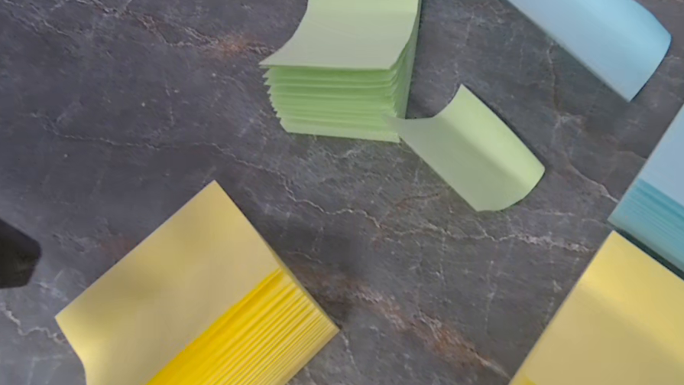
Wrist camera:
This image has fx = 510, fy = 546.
From this photo, how wide is the thin green page at (x=463, y=141), in m? Answer in a sentence. -> A gripper closing on the thin green page at (x=463, y=141) needs an opening of about 0.033 metres.
Estimate the distance between the camera and the thin green page at (x=463, y=141). Report lengths in m. Answer in a sentence. -> The z-distance from the camera to the thin green page at (x=463, y=141) is 0.216 metres.
How much does the thin green page at (x=463, y=141) measure along its longest side, in m? Answer in a sentence. -> The estimate for the length of the thin green page at (x=463, y=141) is 0.050 metres.
Please tell me the depth of the blue page at (x=611, y=34) as seen from the camera. Report lengths in m. Answer in a sentence. -> The camera is separated from the blue page at (x=611, y=34) by 0.221 metres.
